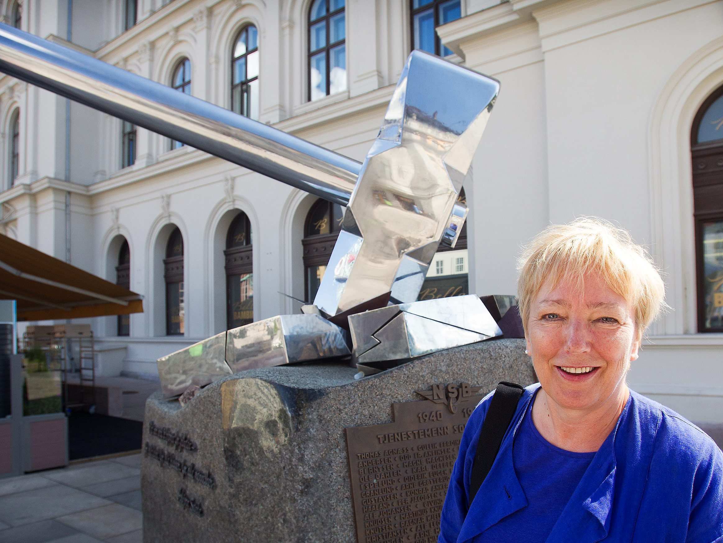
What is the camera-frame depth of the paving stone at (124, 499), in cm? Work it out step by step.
Edge pixels: (108, 499), (140, 490)
Physical size across the line of sight: about 27.5 cm
Apparent size = sqrt((140 - 108)^2 + (499 - 490)^2) = 33 px
Focal length: about 550 px
Depth = focal length * physical size / apparent size = 550 * 27.5 / 33 = 458.3 cm
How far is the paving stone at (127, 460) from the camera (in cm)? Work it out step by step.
Edge pixels: (109, 459), (139, 464)
Physical size across the line of sight: about 32.1 cm
Apparent size = sqrt((139 - 109)^2 + (464 - 459)^2) = 30 px
Depth = focal length * physical size / apparent size = 550 * 32.1 / 30 = 588.5 cm
